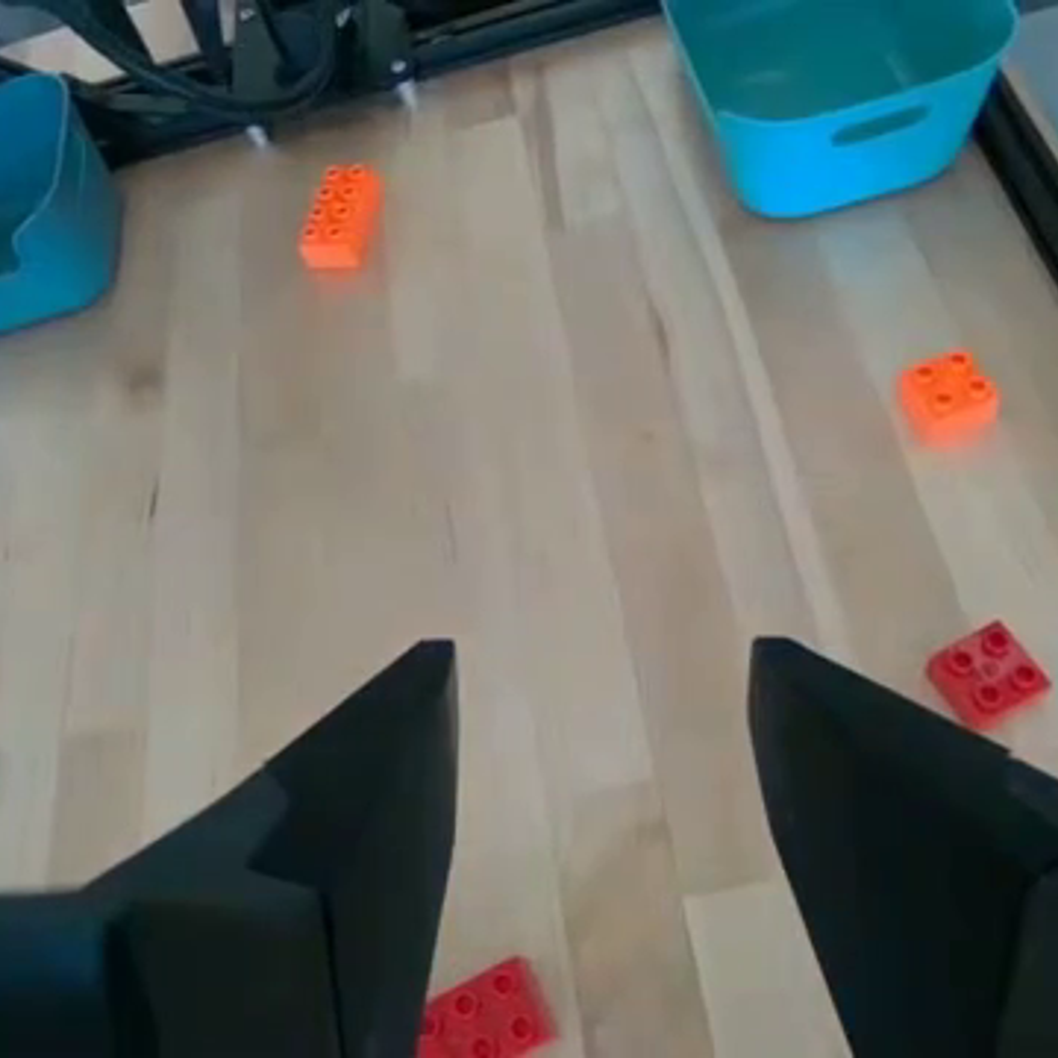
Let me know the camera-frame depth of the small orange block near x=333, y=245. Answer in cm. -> 57.2 cm
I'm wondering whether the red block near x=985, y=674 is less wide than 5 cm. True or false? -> True
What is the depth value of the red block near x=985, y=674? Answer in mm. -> 377 mm
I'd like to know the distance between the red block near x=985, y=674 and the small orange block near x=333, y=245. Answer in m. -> 0.420 m
